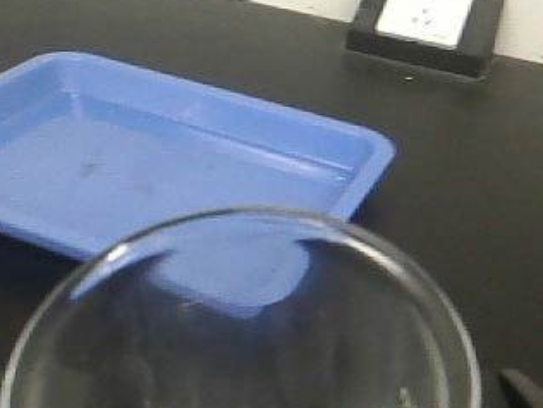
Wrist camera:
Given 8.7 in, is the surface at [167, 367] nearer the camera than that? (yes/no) yes
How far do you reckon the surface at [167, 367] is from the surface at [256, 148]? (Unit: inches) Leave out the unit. 22.8
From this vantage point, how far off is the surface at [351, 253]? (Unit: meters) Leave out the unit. 0.117
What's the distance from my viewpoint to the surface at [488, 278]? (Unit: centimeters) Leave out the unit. 57.9
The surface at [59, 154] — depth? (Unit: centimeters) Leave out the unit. 65.8
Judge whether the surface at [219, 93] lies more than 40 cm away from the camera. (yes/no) yes
